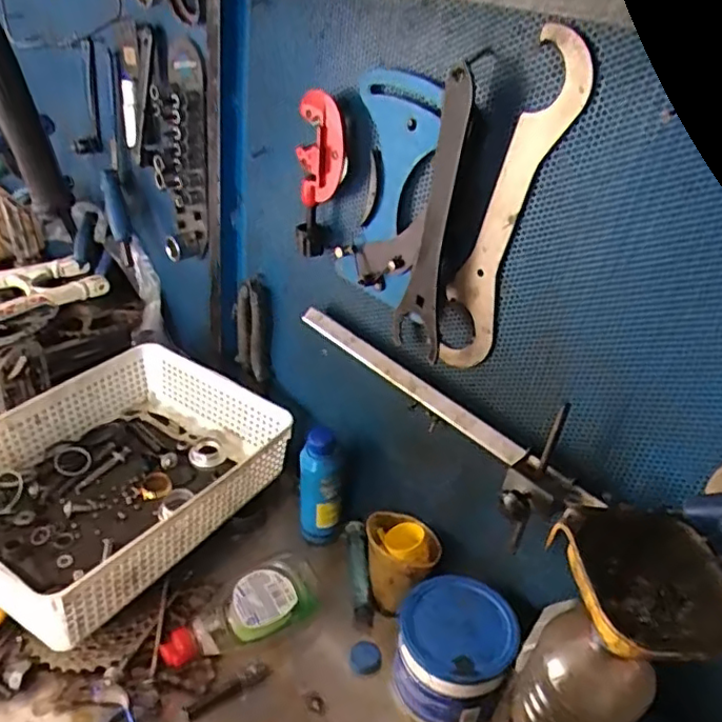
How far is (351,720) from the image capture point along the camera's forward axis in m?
0.618

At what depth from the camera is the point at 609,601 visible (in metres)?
0.398

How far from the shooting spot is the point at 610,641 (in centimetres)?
33.6

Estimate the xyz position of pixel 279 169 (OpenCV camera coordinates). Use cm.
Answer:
(-8.5, -19.9, 67.7)

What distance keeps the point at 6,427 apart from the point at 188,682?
1.107 ft

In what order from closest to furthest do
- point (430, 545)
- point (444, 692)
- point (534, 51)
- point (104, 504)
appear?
1. point (534, 51)
2. point (444, 692)
3. point (430, 545)
4. point (104, 504)

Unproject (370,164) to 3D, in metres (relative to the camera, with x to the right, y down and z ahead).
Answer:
(0.009, -0.168, 0.556)

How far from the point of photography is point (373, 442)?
701mm

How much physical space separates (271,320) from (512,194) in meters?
0.378

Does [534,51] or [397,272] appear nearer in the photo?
[534,51]

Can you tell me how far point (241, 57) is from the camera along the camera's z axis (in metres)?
0.656

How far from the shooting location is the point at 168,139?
2.445ft

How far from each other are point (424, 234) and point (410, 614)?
33.8cm

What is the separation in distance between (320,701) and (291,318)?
1.294 feet

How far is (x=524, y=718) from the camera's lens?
1.518 ft

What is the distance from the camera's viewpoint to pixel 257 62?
0.643 metres

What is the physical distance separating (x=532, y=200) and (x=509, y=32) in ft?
0.374

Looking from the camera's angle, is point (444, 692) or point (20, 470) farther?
point (20, 470)

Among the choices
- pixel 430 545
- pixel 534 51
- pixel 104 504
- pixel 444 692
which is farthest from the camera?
pixel 104 504

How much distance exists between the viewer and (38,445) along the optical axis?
748 millimetres

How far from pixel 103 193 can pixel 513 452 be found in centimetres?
70.0

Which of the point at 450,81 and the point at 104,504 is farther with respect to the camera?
the point at 104,504

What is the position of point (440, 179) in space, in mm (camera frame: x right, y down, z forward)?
(60, -138, 495)
